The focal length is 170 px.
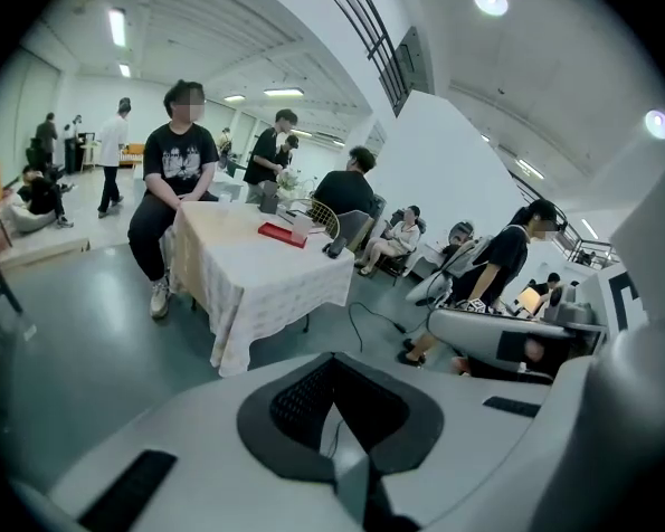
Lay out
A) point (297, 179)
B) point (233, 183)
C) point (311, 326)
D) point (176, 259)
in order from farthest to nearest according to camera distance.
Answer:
point (233, 183)
point (311, 326)
point (297, 179)
point (176, 259)

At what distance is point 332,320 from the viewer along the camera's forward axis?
1.28m

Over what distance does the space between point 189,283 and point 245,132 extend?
18.707 feet

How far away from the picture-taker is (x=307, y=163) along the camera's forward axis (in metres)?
5.01

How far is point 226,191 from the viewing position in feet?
6.34

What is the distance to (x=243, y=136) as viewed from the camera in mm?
4030

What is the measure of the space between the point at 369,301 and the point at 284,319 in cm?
131.1

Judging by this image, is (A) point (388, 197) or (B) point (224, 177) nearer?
(B) point (224, 177)

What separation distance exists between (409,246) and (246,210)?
2043 mm

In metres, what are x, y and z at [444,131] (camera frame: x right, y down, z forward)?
(2.321, -2.829, 2.605)

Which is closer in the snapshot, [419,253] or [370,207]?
[370,207]

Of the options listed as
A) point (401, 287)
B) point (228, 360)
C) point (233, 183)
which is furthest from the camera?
point (401, 287)

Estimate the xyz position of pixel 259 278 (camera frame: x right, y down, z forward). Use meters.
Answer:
(-0.183, 0.032, 0.403)

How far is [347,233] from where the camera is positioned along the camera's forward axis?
148.4 centimetres

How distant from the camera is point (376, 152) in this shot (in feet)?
11.51

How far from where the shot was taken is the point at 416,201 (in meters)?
3.08

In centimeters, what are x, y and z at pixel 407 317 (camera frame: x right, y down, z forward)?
(84.2, 58.1, 175.6)

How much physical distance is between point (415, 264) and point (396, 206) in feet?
4.06

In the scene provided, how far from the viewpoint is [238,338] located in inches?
15.51

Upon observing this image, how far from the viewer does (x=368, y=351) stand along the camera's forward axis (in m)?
1.14

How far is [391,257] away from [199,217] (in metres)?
2.15

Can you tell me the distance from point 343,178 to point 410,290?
1989mm

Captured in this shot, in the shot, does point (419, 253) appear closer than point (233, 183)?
No
